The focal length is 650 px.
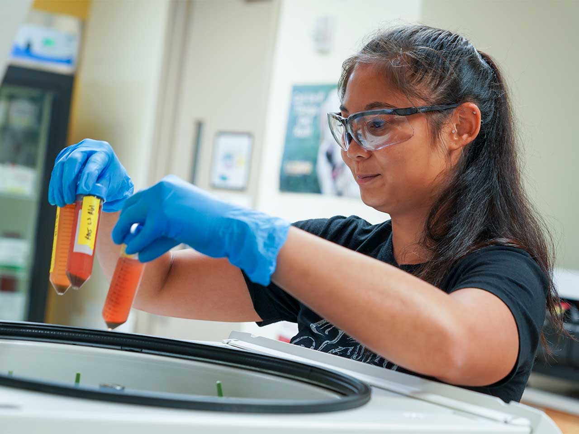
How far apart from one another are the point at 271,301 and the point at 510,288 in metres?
0.54

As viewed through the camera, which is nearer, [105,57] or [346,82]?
[346,82]

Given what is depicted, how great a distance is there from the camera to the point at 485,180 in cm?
117

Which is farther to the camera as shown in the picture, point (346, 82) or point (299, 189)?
point (299, 189)

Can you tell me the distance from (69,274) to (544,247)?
770mm

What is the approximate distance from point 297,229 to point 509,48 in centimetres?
164

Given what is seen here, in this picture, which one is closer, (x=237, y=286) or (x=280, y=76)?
(x=237, y=286)

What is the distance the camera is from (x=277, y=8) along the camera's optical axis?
3252 mm

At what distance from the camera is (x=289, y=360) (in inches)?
32.8

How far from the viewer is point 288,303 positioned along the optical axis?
1290 mm

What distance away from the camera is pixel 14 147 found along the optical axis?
4199 mm

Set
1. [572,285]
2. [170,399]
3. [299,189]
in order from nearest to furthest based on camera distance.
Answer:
[170,399]
[572,285]
[299,189]

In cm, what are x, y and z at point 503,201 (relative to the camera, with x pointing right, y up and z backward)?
(38, 3, -117)

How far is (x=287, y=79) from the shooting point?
3131 millimetres

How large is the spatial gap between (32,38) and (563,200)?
3333 mm

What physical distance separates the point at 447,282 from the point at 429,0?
1.69 metres

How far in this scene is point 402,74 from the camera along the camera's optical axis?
1.13 meters

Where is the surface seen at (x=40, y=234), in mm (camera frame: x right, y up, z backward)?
(-1547, -108, -4062)

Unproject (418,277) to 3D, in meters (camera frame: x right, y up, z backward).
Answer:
(0.22, -0.10, -1.10)

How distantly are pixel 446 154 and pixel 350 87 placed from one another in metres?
0.21

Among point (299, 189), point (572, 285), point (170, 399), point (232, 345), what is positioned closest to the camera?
point (170, 399)

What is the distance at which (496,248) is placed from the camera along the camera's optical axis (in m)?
1.01

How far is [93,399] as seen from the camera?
1.77 ft
